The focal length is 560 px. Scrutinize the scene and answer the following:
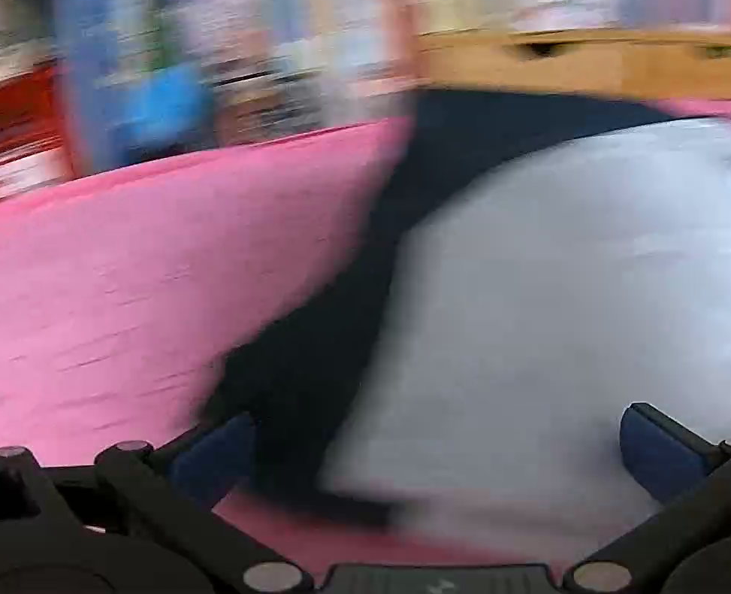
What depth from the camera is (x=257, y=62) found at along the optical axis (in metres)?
0.528

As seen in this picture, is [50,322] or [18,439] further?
[50,322]

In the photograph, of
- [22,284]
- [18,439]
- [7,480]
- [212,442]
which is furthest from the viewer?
[22,284]

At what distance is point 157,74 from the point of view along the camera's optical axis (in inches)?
19.32

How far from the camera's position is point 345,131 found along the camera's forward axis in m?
0.523

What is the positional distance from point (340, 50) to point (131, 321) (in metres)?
0.389

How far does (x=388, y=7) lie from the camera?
0.514m

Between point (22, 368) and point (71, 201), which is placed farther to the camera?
point (71, 201)

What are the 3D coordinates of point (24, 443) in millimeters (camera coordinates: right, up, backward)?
(-143, -61, -196)

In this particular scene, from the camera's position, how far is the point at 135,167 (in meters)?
0.495

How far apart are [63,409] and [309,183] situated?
0.820 feet

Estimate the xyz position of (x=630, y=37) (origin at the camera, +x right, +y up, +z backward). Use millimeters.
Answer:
(281, 283, -514)

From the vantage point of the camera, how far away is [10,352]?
10.24 inches

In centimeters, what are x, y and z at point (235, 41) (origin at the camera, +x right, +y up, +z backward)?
(-13.6, 25.1, -51.3)

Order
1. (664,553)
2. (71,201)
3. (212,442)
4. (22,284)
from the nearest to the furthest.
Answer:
1. (664,553)
2. (212,442)
3. (22,284)
4. (71,201)

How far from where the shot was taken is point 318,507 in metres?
0.153

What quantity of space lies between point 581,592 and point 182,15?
0.567 m

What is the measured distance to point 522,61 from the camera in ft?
1.705

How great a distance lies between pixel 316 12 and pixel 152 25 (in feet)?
0.553

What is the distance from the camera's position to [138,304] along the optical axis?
0.283 metres

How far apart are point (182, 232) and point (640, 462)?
0.322 meters

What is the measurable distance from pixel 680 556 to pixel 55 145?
1.895ft

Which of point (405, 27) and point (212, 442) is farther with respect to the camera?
point (405, 27)
